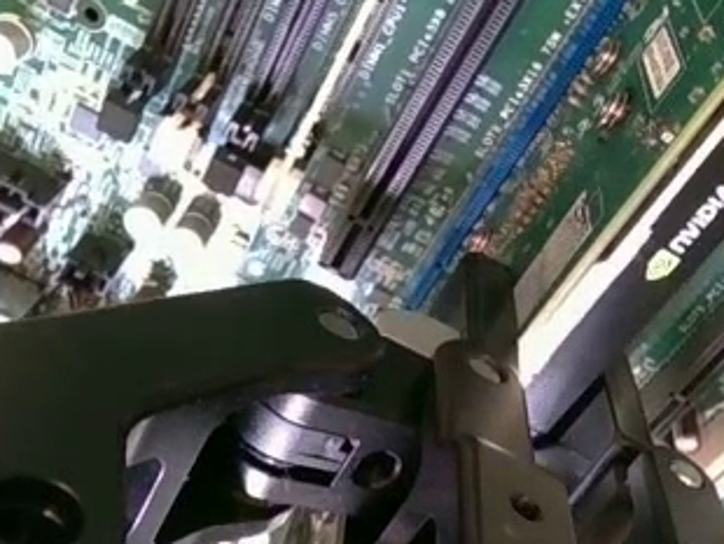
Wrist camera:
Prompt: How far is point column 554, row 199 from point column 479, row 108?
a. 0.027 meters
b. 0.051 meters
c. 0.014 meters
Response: a. 0.027 meters

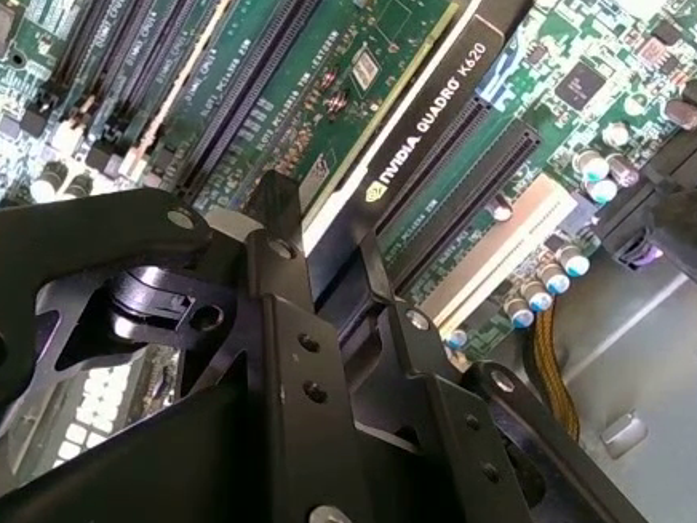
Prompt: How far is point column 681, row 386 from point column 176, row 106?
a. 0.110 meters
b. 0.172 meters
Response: b. 0.172 meters

